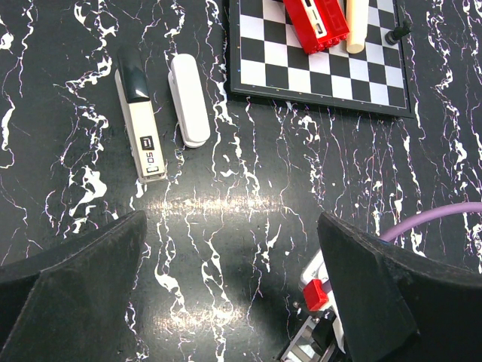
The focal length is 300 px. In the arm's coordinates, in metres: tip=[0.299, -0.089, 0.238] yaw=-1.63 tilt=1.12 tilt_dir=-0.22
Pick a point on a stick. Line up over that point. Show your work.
Stick: pixel (357, 23)
Spot straight below the gripper: (174, 237)
Gap right in the image ≈ 0.250 m
Gap up in the image ≈ 0.319 m
Image right, in the arm's axes = (cos(yaw), sin(yaw)) = (cos(-1.63), sin(-1.63)) = (-0.059, -0.998)
Image up, in the arm's axes = (-sin(yaw), cos(yaw)) = (0.998, -0.059)
Move = gap right × image right + gap up × image up = 0.250 × (-0.059, -0.998) + 0.319 × (0.998, -0.059) = (0.304, -0.268) m
Target = tip + move = (0.299, -0.089) + (0.304, -0.268) = (0.603, -0.357) m
Length of the move = √(0.304² + (-0.268)²) = 0.405 m
Lined up to begin with (within 0.02 m)? 0.405 ≥ 0.02, so no
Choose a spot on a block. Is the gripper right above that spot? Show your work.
Block: pixel (316, 23)
Spot straight below the gripper: (174, 237)
Gap right in the image ≈ 0.192 m
Gap up in the image ≈ 0.321 m
Image right, in the arm's axes = (cos(yaw), sin(yaw)) = (cos(-1.63), sin(-1.63)) = (-0.059, -0.998)
Image up, in the arm's axes = (-sin(yaw), cos(yaw)) = (0.998, -0.059)
Move = gap right × image right + gap up × image up = 0.192 × (-0.059, -0.998) + 0.321 × (0.998, -0.059) = (0.309, -0.211) m
Target = tip + move = (0.299, -0.089) + (0.309, -0.211) = (0.608, -0.300) m
Length of the move = √(0.309² + (-0.211)²) = 0.374 m
Lined up (within 0.02 m)? 0.374 ≥ 0.02, so no
